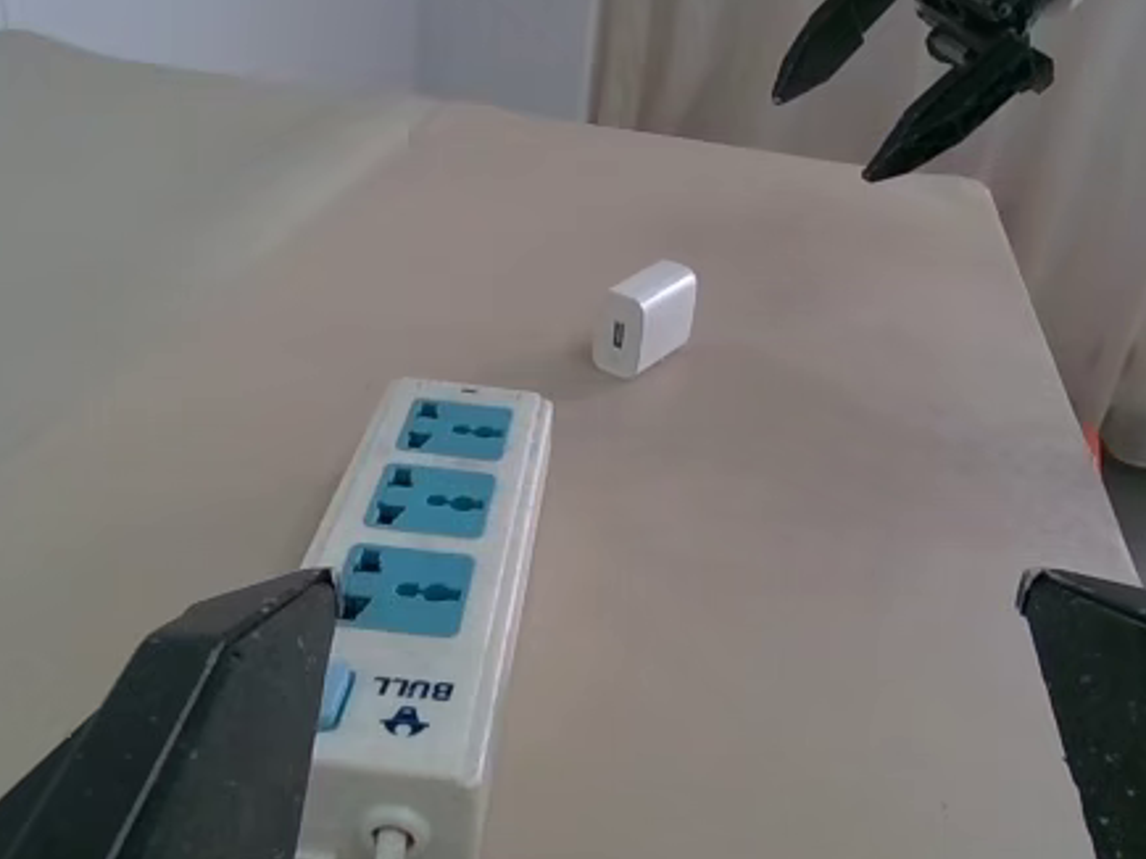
Between the power strip and the white charger located at <644, 322>, the one that lies farther from the camera is the white charger.
In reality, the white charger located at <644, 322> is 2.1 in wide.
